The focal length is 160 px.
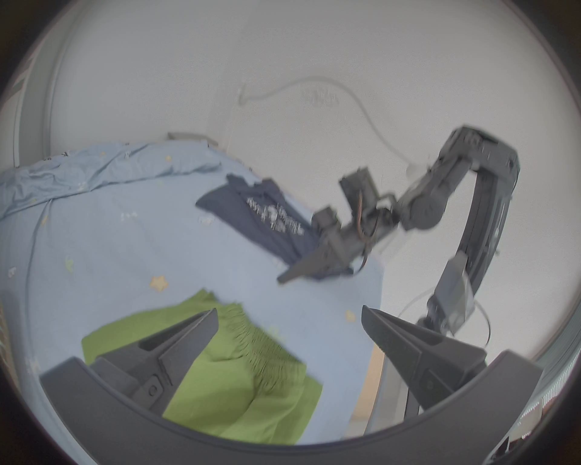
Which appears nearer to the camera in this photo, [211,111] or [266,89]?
[266,89]

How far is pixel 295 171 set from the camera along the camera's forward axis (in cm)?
85.6

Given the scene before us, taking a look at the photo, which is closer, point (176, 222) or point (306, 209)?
point (176, 222)

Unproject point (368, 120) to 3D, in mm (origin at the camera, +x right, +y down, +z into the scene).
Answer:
(356, -516, 579)

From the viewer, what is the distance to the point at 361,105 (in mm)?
570

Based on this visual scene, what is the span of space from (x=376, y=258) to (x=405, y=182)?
0.373 meters

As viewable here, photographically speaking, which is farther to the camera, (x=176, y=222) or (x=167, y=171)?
(x=167, y=171)

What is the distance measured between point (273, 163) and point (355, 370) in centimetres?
101.6

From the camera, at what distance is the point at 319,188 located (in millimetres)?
808

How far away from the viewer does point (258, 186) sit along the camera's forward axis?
0.704m

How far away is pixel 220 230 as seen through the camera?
42.7 cm

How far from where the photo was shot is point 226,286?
30.2 cm

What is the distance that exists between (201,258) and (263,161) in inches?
32.40

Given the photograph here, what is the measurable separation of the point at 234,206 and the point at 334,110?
666 millimetres

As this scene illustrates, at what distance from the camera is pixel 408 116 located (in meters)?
0.480

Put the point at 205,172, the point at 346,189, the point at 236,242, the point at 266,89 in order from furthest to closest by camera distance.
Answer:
the point at 266,89 > the point at 205,172 > the point at 236,242 > the point at 346,189

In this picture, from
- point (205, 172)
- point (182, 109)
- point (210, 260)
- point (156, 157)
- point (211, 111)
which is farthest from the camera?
point (211, 111)

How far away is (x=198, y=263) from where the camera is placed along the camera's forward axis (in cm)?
31.6

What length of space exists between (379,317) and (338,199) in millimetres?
753

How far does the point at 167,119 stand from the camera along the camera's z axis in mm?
987

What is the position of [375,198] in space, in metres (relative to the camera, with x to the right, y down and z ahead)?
(0.131, -0.054, 0.221)

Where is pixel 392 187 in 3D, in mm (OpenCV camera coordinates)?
(460, -205, 619)

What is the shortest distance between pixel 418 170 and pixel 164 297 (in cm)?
92.5
